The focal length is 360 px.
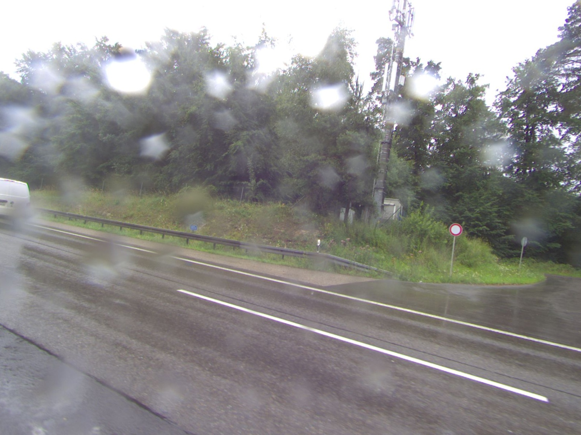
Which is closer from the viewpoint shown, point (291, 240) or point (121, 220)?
point (291, 240)

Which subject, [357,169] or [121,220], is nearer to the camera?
[357,169]

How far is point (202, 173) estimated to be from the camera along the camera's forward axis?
31311mm

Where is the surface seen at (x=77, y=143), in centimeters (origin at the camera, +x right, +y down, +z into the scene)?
(-2165, -722, 3639)

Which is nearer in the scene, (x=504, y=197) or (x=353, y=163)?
(x=353, y=163)

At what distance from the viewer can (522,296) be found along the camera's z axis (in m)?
13.7

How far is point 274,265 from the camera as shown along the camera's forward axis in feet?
49.4

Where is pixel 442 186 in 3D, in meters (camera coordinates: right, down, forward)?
(18.51, -3.68, 44.03)

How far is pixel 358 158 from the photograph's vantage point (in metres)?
18.6

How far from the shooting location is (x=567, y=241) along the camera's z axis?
2007 inches

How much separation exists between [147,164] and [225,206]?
546 inches

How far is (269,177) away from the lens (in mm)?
27423

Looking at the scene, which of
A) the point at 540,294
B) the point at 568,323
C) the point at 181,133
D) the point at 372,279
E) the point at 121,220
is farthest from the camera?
the point at 181,133

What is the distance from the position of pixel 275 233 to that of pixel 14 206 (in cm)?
1142

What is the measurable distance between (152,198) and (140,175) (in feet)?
19.6

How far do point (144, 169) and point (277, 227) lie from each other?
81.3 ft

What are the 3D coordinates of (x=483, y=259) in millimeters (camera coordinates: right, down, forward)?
(12949, 2688, 24087)

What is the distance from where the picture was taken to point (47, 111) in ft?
143

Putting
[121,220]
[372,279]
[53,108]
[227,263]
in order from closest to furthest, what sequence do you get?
[227,263] < [372,279] < [121,220] < [53,108]

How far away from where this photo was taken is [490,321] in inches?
334

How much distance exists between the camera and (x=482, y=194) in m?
41.0

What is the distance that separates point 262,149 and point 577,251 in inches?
1972

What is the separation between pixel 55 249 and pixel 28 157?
47.7m
